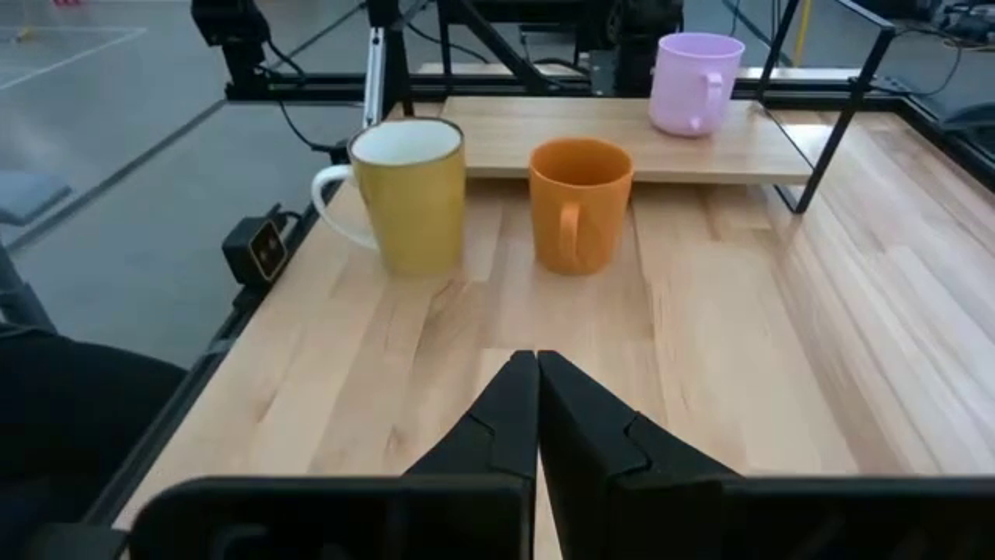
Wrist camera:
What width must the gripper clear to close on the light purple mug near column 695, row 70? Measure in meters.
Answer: Close to 0.081 m.
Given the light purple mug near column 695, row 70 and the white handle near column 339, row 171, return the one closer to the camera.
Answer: I'd say the white handle.
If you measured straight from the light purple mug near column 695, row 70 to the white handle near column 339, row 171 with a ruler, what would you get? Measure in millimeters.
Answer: It comes to 365 mm.
